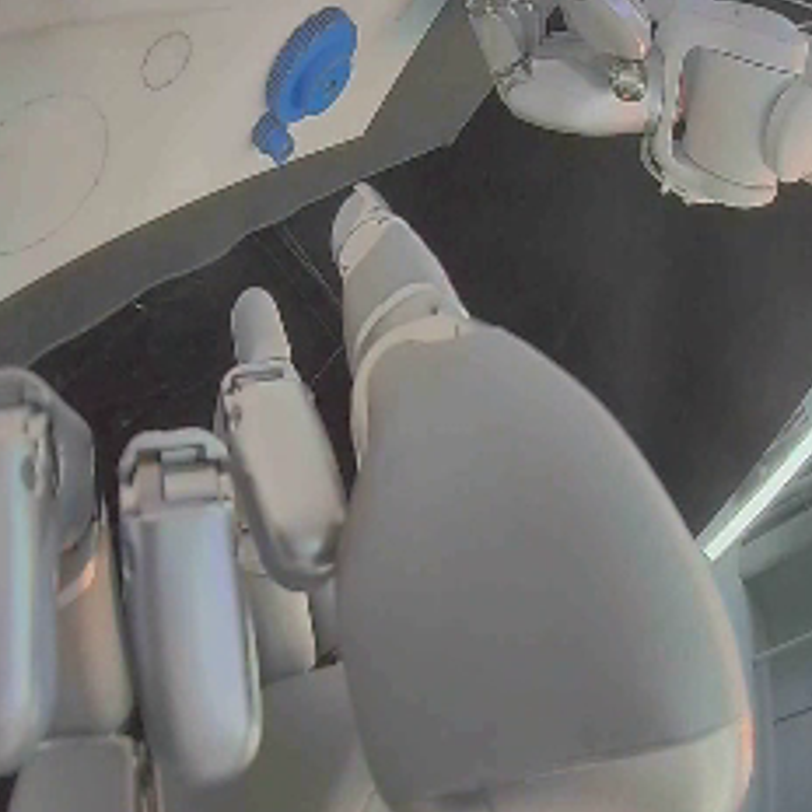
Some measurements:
The round blue gear: how long?
close to 0.058 meters
